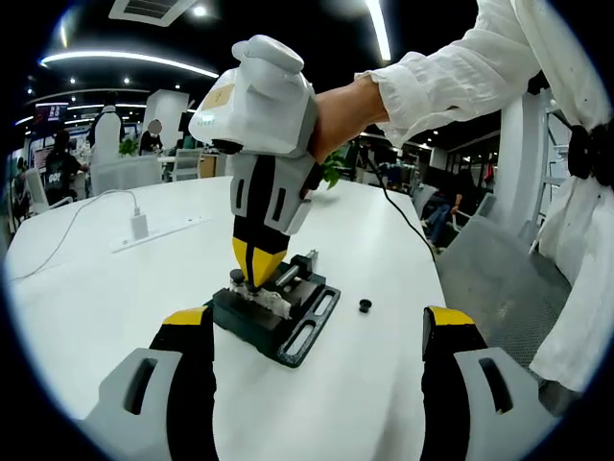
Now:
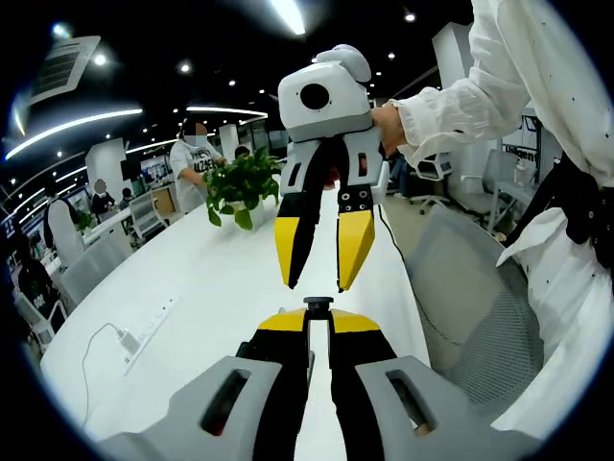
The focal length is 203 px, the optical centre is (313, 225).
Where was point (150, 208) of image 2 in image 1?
[194, 165]
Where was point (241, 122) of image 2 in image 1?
hidden
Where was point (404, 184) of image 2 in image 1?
[437, 232]
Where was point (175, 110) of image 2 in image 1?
hidden
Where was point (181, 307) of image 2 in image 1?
[209, 226]
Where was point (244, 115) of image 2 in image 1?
hidden
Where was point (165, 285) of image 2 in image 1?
[198, 208]
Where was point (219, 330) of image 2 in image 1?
hidden
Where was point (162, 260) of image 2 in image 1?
[200, 193]
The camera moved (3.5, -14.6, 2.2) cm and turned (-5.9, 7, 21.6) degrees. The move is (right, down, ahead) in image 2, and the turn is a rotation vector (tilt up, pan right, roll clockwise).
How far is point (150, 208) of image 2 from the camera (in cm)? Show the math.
Same point in image 1: (194, 165)
Lens distortion: too large to triangulate
Estimated depth: about 242.2 cm
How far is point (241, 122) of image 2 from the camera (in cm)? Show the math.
Same point in image 1: hidden, so can't triangulate
Estimated depth: about 533.7 cm
